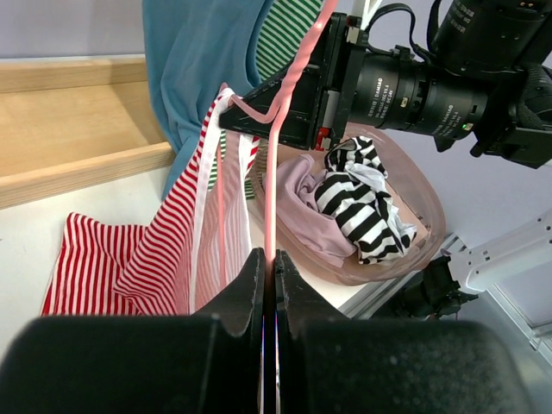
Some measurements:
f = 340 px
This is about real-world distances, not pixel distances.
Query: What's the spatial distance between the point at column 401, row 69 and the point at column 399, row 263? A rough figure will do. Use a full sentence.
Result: The Euclidean distance from the point at column 401, row 69 to the point at column 399, row 263 measures 48 centimeters.
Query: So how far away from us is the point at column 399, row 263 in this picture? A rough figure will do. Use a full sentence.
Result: As far as I can tell, the point at column 399, row 263 is 66 centimeters from the camera.
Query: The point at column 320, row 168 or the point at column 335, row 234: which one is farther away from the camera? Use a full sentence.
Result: For the point at column 320, row 168 versus the point at column 335, row 234, the deeper object is the point at column 320, row 168.
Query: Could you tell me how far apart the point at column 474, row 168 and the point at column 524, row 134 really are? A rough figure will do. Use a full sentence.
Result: The point at column 524, row 134 lies at a distance from the point at column 474, row 168 of about 62 centimeters.
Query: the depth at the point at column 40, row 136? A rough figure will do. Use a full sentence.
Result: The point at column 40, row 136 appears at a camera distance of 55 centimeters.
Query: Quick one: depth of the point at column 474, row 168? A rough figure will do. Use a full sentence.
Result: Relative to the camera, the point at column 474, row 168 sits at a depth of 80 centimeters.
